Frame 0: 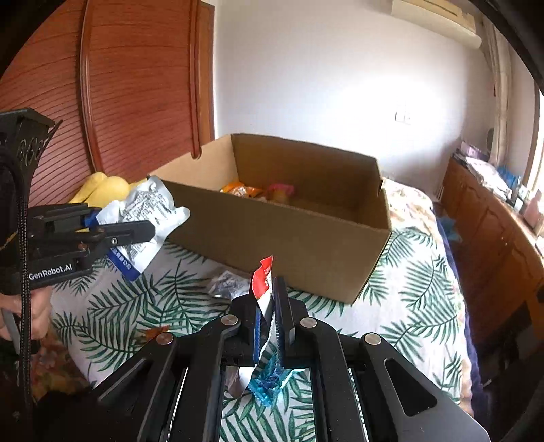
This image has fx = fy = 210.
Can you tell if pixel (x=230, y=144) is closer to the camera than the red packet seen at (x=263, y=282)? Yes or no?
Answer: no
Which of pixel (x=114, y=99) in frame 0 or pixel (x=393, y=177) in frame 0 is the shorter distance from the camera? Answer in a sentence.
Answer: Pixel (x=114, y=99) in frame 0 is nearer.
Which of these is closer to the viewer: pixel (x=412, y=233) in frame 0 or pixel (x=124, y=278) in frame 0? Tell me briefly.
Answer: Closer: pixel (x=124, y=278) in frame 0
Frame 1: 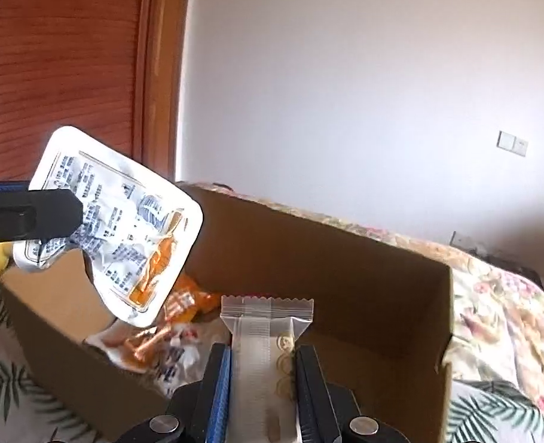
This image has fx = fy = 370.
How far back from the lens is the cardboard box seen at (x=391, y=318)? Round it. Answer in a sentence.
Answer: I'd say 0.35m.
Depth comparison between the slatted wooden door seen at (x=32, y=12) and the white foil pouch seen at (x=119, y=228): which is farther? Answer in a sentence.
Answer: It would be the slatted wooden door.
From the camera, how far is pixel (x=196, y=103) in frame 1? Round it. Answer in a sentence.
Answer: It's about 2.24m away.
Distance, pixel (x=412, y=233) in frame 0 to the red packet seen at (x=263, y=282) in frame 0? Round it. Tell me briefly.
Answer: approx 0.38m
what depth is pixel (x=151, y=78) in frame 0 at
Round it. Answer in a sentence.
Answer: It's 0.73m away.
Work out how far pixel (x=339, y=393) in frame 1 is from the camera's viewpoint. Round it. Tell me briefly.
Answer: Estimated at 0.09m.
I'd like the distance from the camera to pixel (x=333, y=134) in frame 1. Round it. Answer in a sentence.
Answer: I'd estimate 1.98m.
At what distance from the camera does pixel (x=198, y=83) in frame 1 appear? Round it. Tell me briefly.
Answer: 2.18m or so.
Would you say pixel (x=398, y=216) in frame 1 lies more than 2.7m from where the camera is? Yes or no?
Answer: no
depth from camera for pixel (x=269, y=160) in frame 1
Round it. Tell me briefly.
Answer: Around 2.19m.
